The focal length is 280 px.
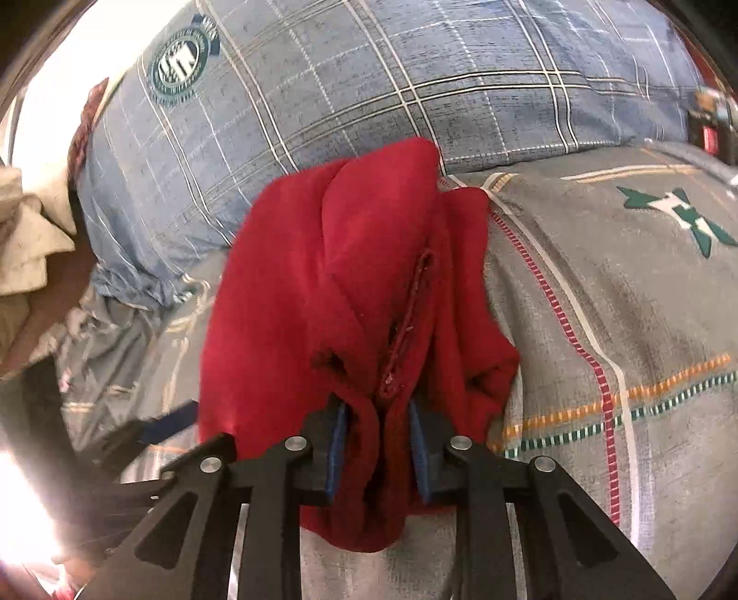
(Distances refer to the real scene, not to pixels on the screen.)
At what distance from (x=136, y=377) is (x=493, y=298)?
56.8 centimetres

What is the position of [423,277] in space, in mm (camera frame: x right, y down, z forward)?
(19, -15, 111)

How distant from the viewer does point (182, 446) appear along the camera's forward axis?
0.205 meters

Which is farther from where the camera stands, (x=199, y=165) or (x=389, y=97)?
(x=199, y=165)

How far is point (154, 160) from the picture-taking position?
29.5 centimetres

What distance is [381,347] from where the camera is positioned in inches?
3.85

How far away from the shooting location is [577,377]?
100 millimetres

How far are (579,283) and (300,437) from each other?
0.148 metres

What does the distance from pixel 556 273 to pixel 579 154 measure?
19.4cm

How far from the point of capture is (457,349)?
0.111 metres

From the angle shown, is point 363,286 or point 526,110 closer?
point 363,286

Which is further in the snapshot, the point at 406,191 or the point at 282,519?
the point at 406,191

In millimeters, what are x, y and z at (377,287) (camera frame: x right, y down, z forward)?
(1, -10, 99)

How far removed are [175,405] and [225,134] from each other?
13.35 inches

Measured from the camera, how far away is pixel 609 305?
0.107 meters

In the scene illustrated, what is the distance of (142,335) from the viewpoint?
0.424 meters

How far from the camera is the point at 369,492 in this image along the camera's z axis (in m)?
0.093

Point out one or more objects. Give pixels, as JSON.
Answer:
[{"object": "red garment", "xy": [323, 277]}, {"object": "plaid pillow", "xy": [414, 69]}]
